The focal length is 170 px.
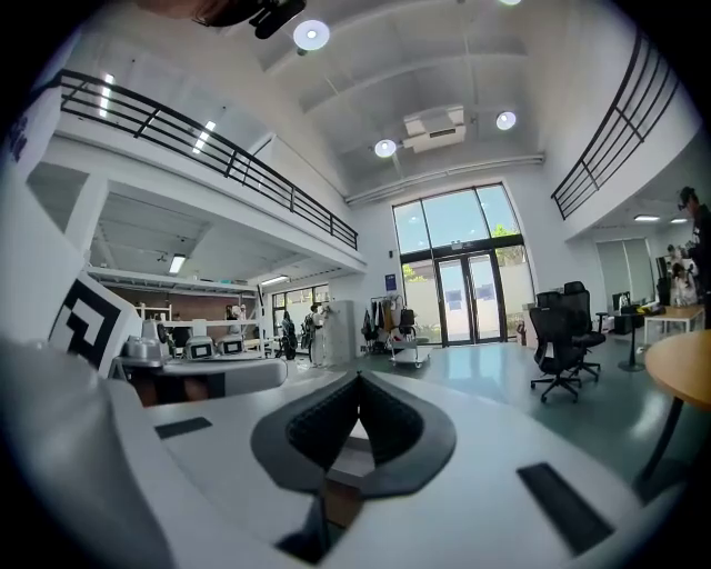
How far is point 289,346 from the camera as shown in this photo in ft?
16.766

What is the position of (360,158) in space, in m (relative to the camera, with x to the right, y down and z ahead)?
(-0.037, -4.101, 4.622)

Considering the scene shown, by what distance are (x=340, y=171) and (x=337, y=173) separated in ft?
0.868

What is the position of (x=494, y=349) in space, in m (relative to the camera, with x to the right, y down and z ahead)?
(3.192, 1.545, 3.216)

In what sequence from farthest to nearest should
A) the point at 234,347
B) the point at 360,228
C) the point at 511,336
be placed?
the point at 360,228 → the point at 511,336 → the point at 234,347

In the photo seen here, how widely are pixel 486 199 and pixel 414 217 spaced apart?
229.2cm

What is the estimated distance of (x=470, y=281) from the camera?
13.555ft

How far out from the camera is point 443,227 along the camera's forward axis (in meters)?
4.537

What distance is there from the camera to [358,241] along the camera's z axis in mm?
5324

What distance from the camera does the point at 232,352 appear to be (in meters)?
1.735

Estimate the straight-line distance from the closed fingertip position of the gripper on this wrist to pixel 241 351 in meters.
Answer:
2.475

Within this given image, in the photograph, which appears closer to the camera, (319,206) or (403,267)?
(319,206)

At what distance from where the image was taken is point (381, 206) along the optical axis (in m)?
5.181

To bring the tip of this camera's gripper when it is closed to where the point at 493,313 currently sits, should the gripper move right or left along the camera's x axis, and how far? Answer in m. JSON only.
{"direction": "right", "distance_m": 3.571}

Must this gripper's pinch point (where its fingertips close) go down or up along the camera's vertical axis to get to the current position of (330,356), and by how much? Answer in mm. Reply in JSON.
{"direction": "down", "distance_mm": 2082}

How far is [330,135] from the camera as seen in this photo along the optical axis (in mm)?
3711

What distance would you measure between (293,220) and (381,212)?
11.035ft

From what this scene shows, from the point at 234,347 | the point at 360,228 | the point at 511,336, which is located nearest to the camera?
the point at 234,347

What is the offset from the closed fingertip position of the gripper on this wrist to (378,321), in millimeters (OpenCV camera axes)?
(447, 916, 4213)

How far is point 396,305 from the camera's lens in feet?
14.499

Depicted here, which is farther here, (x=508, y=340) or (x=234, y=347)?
(x=508, y=340)

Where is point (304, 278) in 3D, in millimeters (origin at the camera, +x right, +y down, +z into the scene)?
(-2099, -249, 5973)

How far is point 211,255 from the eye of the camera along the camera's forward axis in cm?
289.9

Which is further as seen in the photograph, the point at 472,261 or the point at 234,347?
the point at 472,261

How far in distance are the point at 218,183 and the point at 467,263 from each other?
5464 millimetres

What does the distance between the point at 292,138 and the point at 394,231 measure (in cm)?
379.0

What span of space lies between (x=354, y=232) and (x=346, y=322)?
2.834 m
